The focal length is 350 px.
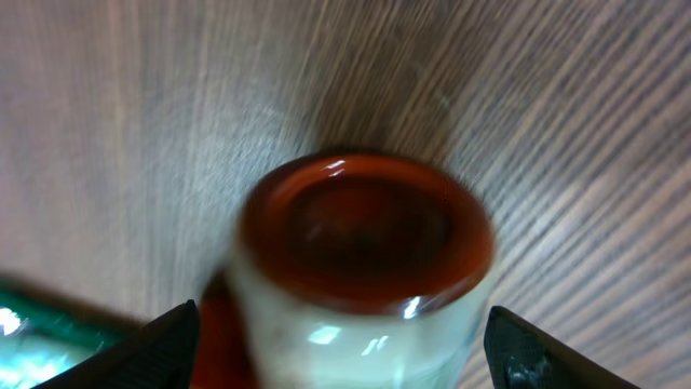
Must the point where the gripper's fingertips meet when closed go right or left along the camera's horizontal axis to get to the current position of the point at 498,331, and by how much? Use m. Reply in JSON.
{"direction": "right", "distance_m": 0.039}

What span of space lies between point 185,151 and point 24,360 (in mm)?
173

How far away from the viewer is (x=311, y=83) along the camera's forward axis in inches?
4.21

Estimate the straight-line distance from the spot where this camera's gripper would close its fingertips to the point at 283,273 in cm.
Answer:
2.2

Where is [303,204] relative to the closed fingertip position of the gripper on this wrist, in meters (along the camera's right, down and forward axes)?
(-0.012, -0.031, 0.017)

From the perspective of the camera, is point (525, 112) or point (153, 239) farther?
point (153, 239)

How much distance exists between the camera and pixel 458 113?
10.4 centimetres

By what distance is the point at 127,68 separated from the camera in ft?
0.378

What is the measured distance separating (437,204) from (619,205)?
58 mm

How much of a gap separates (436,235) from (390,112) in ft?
0.136

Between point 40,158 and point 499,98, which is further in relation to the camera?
point 40,158

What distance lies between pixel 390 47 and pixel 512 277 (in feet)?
0.322

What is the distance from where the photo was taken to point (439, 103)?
0.338 feet

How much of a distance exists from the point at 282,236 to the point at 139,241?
0.312 ft

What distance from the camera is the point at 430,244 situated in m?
0.113

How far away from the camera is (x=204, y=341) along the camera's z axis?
14.3cm

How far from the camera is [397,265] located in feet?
0.361

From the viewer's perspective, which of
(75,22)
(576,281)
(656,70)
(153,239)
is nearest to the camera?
(656,70)

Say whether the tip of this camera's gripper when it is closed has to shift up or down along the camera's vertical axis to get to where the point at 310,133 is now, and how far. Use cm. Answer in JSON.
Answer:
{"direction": "up", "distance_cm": 5.5}

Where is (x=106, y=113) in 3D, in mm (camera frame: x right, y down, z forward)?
(-86, -29, 127)

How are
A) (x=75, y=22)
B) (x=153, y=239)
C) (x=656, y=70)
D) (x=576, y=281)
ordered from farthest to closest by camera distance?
(x=153, y=239) > (x=576, y=281) > (x=75, y=22) > (x=656, y=70)

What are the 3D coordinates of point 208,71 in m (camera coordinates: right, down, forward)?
(-0.042, -0.039, 0.111)

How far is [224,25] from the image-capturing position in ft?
0.334

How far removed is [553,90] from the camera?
0.096 metres

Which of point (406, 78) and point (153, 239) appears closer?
point (406, 78)

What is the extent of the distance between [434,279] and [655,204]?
0.074 meters

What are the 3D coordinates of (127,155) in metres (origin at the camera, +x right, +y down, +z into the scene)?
(-0.084, -0.015, 0.136)
